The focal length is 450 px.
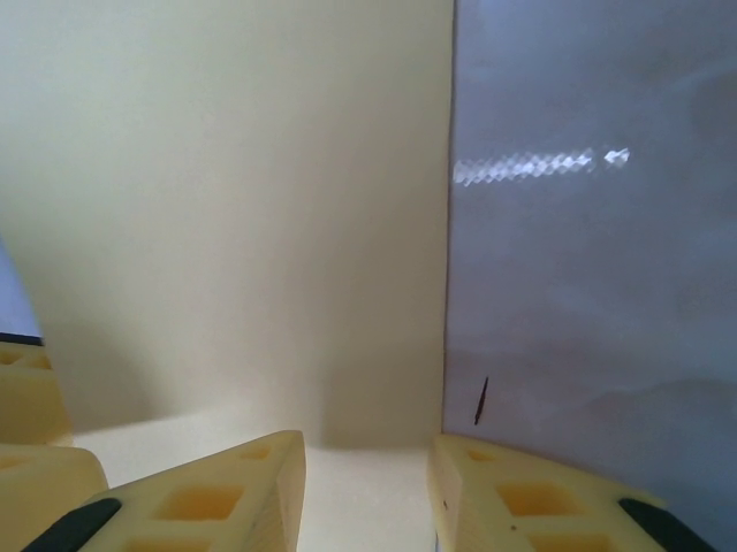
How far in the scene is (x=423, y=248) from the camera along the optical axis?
0.079 m

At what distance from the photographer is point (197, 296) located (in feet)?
0.390

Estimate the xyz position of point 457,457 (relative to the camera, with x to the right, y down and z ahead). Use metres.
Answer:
(0.015, 0.030, 0.077)

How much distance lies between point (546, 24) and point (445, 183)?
2.6 cm

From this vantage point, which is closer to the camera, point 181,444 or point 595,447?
point 595,447

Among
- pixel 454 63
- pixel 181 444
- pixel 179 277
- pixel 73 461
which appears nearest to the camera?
pixel 454 63

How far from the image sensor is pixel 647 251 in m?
0.061

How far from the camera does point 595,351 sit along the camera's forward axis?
2.68 inches

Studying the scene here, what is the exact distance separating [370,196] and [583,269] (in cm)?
3.8

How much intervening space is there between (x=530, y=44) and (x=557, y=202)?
0.022 metres

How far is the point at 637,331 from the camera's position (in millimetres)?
64

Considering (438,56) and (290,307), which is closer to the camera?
(438,56)

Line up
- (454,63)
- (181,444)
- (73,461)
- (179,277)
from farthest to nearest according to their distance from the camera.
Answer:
(181,444), (179,277), (73,461), (454,63)

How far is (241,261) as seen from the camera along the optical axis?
10.6cm

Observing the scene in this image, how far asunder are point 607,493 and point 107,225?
0.457 feet

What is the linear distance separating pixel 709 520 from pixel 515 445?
0.028 m

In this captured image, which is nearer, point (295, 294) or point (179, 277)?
point (295, 294)

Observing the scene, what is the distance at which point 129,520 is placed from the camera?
2.42 inches

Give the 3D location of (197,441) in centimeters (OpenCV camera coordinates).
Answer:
(-5.3, 4.9, 13.9)

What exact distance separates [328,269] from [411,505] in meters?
0.054

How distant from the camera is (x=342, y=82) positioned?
0.079 metres

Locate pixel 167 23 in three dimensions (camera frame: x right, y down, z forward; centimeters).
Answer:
(-4.4, -5.6, 9.8)

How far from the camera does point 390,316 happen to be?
8.7 centimetres
